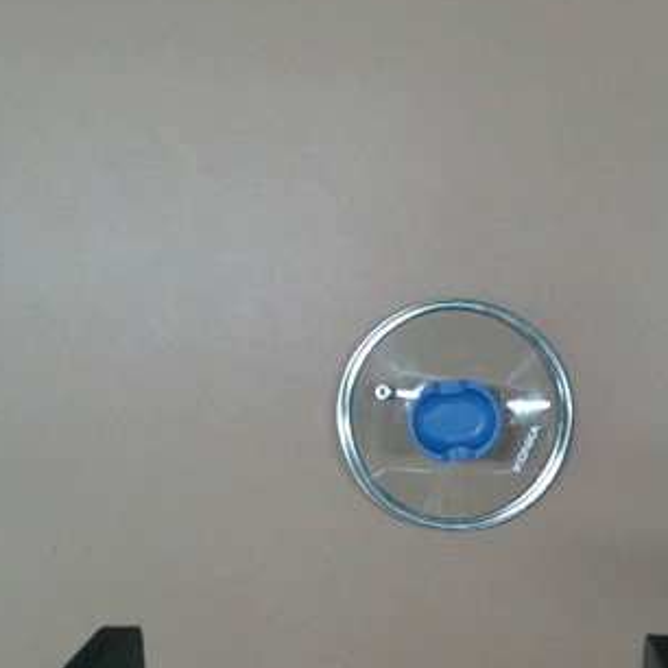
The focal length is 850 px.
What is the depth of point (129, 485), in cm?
63.6
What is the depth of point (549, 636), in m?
0.631
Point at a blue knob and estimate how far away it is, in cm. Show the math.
Position in the image: (452, 420)
Edges: (411, 425), (498, 416)
Size in the image = √((498 - 411)² + (425 - 416)²) = 87 px
Real size ≈ 5.9 cm
Distance from the camera = focal length · real size / size in the image = 850 · 5.9 / 87 = 57.6 cm
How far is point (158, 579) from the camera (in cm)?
63.6
